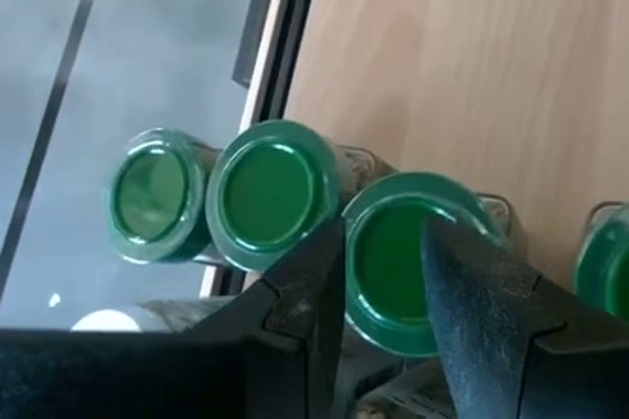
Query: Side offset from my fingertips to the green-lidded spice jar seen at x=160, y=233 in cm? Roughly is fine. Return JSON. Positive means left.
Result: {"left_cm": 6}
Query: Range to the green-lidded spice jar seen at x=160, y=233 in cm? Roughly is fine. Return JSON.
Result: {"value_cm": 15}
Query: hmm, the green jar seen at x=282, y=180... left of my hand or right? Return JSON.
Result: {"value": "left"}
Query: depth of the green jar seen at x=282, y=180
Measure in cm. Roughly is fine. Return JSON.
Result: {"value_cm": 14}
